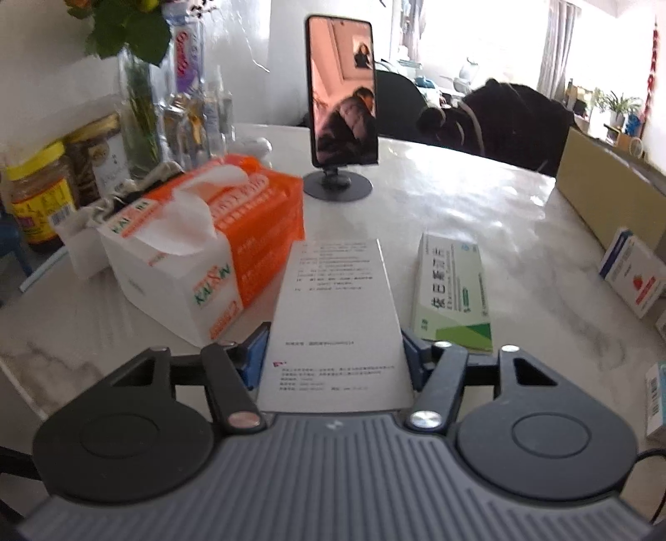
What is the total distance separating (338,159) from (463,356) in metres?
0.237

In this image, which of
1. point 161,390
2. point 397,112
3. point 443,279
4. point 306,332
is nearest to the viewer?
point 161,390

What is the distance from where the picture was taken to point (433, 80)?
358.4 cm

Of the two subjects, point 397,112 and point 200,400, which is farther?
point 397,112

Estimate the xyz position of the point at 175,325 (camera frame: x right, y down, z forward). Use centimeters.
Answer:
(-9.5, 3.9, 16.4)

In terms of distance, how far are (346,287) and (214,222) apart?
0.079m

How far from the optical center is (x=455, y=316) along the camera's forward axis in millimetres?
174

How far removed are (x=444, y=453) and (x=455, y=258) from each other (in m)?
0.185

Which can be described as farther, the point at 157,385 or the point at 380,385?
the point at 380,385

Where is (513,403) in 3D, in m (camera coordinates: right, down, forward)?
(0.044, 0.035, 0.061)

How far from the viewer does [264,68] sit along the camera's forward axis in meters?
0.698

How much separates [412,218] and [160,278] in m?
0.237

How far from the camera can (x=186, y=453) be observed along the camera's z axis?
0.048 metres

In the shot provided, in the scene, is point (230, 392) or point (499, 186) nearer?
point (230, 392)

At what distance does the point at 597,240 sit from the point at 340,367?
15.72 inches

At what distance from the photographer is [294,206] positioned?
211 millimetres

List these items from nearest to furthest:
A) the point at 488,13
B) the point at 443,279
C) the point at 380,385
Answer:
1. the point at 380,385
2. the point at 443,279
3. the point at 488,13

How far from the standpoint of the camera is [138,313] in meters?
0.183

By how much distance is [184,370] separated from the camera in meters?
0.085

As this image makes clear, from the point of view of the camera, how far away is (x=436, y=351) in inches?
4.04

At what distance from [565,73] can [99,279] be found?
17.293 feet

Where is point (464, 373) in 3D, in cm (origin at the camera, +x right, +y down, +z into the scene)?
(3.9, 3.4, 8.3)

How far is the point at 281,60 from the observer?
0.771m
